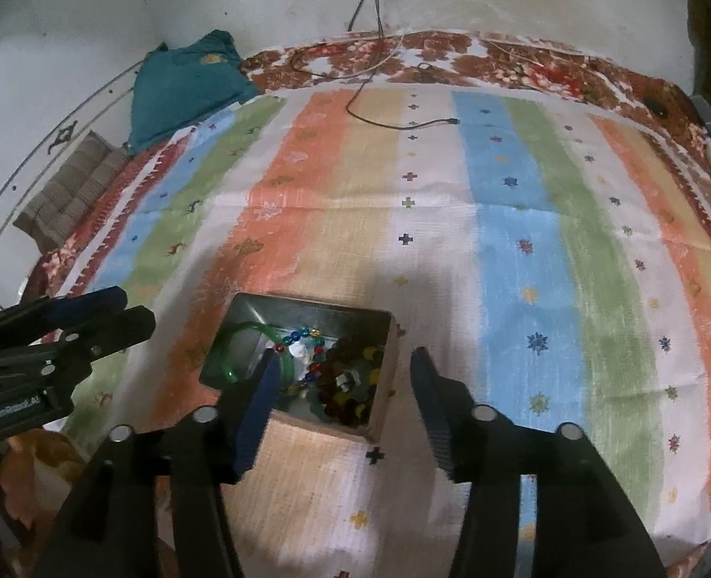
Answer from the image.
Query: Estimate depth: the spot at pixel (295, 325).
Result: roughly 285 mm
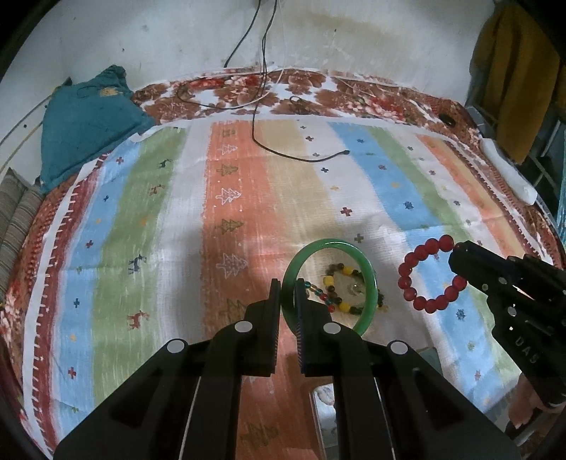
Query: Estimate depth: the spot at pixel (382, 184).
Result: roughly 414 mm
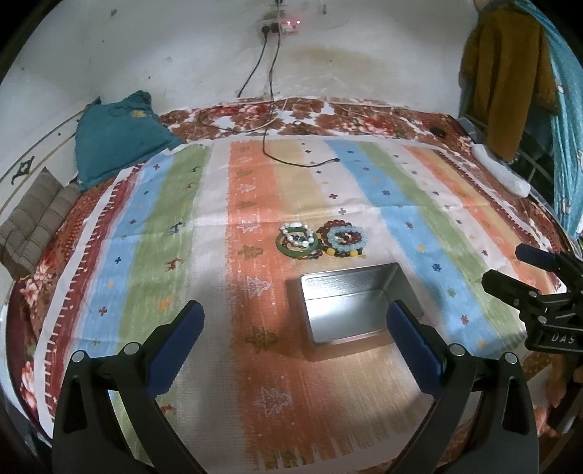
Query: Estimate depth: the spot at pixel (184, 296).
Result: roughly 302 mm
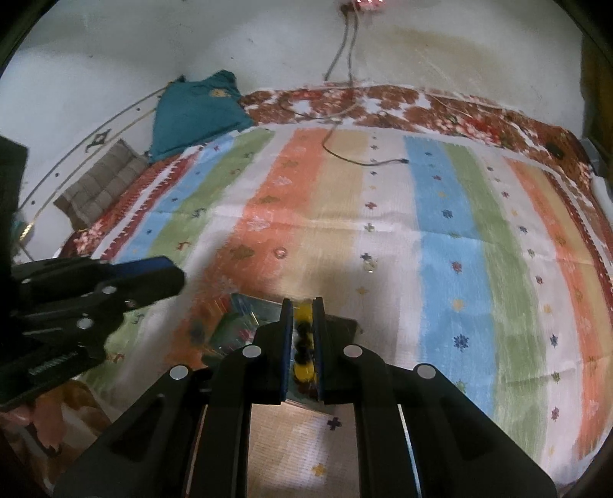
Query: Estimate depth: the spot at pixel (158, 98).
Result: roughly 813 mm
